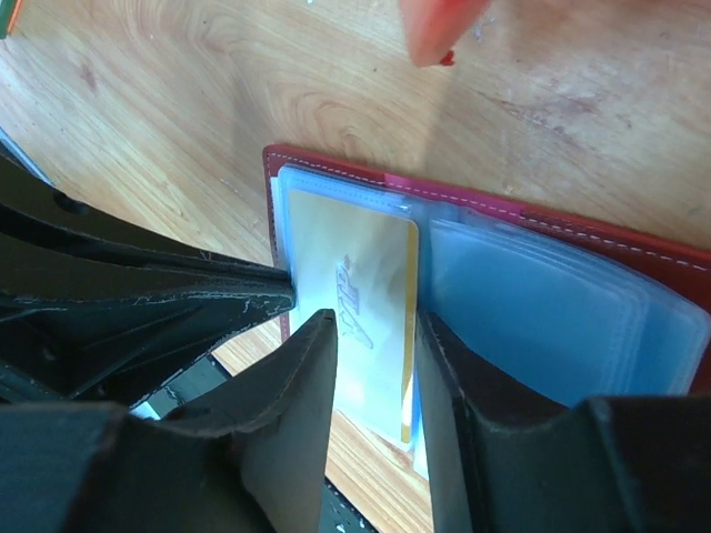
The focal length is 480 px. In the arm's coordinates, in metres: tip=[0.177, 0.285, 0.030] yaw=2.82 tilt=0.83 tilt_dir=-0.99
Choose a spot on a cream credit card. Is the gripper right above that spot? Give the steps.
Cream credit card: at (352, 250)
Going straight down, the gripper lands at: (377, 311)
Error right in the picture ≈ -0.010 m
Error up in the picture ≈ 0.019 m
Picture right, in the arm's axes = (cos(yaw), sin(yaw)) = (cos(2.82), sin(2.82)) = (-0.949, 0.316)
Picture up, in the arm's axes = (-sin(yaw), cos(yaw)) = (-0.316, -0.949)
Move = error right × picture right + error up × picture up = -0.010 × (-0.949, 0.316) + 0.019 × (-0.316, -0.949) = (0.003, -0.021) m
Goal = tip + move = (0.177, 0.285) + (0.003, -0.021) = (0.180, 0.264) m
Length of the move = √(0.003² + (-0.021)²) = 0.021 m
Lined up (within 0.02 m)? 0.021 ≥ 0.02, so no
